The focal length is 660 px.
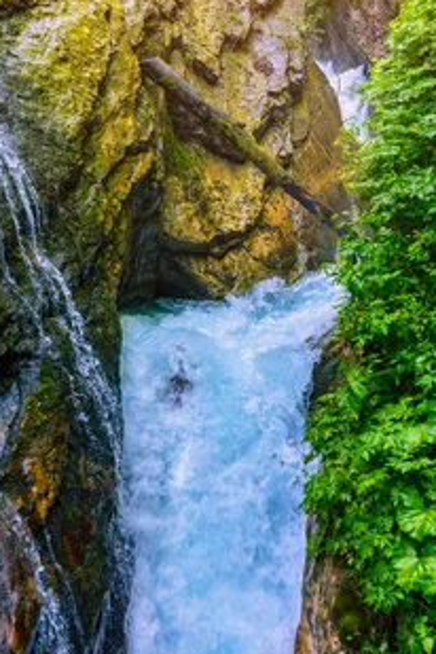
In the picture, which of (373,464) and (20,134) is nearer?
(373,464)

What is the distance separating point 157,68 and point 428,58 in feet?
13.3

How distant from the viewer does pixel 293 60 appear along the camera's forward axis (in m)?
12.1

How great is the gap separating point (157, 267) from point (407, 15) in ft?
15.0

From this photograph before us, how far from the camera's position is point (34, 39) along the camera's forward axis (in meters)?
6.77

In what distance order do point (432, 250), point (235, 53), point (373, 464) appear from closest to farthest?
1. point (373, 464)
2. point (432, 250)
3. point (235, 53)

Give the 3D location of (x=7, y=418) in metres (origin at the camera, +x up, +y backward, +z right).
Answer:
(-0.69, -5.15, -1.63)

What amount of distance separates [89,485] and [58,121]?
3600mm

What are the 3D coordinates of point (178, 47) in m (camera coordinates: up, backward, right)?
(4.32, -9.94, -0.61)

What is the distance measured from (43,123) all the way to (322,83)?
8627mm

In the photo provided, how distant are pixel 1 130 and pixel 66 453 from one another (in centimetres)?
306

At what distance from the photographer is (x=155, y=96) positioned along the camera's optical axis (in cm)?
900

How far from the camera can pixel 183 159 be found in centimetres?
967

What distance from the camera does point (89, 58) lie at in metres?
7.22

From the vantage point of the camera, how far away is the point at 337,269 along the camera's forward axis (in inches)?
213

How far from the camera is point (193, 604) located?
20.5ft

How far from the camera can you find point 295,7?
12927 millimetres

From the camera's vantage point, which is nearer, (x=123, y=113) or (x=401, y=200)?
(x=401, y=200)

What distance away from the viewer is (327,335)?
772 centimetres

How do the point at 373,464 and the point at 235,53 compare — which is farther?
the point at 235,53

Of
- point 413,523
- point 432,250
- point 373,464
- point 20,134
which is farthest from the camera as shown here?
point 20,134

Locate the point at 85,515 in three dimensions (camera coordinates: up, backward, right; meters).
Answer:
(-1.55, -5.61, -1.10)

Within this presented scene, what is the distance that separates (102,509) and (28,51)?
15.1ft
